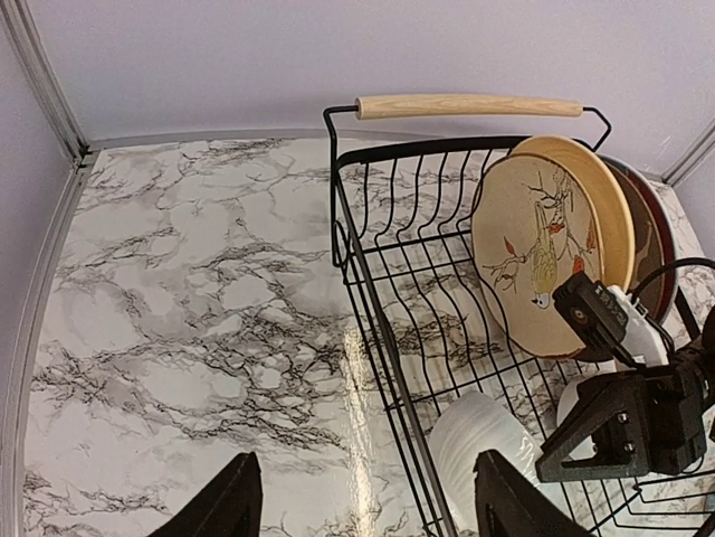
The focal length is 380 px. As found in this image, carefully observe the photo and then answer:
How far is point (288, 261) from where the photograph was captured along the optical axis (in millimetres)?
422

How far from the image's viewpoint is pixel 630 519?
317mm

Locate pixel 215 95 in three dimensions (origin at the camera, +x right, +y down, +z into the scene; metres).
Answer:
(-0.211, -0.255, 0.464)

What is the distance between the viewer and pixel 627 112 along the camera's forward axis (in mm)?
511

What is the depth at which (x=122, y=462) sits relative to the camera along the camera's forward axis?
293mm

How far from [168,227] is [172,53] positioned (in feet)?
0.769

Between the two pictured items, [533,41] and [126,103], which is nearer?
[533,41]

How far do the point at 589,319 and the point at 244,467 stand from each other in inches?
8.66

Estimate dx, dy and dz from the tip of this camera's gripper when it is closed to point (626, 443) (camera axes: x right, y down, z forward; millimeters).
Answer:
(165, 52, 90)

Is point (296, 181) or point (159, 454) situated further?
point (296, 181)

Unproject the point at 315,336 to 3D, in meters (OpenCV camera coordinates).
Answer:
(-0.050, 0.062, 0.386)

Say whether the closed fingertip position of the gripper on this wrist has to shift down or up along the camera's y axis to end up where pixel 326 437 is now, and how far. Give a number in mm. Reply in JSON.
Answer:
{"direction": "down", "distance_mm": 101}

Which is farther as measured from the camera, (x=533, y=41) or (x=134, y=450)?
(x=533, y=41)

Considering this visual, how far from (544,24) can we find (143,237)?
587 mm

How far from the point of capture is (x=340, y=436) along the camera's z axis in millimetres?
342

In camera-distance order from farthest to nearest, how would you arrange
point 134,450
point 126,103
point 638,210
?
point 126,103
point 134,450
point 638,210

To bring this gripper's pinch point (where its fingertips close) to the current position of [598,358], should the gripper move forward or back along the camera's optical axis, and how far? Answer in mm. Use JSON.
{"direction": "forward", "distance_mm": 168}

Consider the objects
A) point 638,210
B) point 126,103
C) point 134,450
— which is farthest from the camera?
point 126,103

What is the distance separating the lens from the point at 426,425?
35.7cm

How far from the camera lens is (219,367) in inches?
14.01

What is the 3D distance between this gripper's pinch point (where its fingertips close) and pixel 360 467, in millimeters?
269

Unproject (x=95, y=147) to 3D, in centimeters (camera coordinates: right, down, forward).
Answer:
(-44.4, -21.3, 49.0)

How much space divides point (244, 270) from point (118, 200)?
21.9 centimetres

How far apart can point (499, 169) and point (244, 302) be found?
0.302 meters

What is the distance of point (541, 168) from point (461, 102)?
0.306 ft

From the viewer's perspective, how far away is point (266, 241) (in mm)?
430

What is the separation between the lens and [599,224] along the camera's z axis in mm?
260
